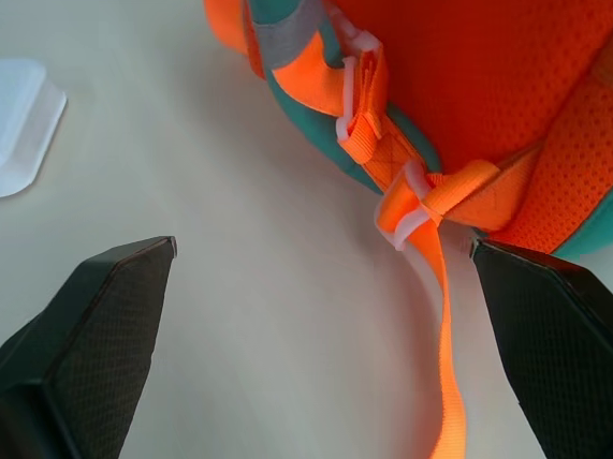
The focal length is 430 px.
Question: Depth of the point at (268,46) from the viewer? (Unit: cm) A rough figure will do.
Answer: The depth is 14 centimetres.

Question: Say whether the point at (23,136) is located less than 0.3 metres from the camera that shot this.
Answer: Yes

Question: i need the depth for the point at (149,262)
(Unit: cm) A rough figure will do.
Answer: Looks like 9 centimetres.

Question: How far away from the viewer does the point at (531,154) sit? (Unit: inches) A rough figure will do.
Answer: 5 inches.

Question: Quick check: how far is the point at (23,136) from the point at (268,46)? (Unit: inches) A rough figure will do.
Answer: That's roughly 6 inches.

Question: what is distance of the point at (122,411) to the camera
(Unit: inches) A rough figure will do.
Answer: Looks like 3 inches.

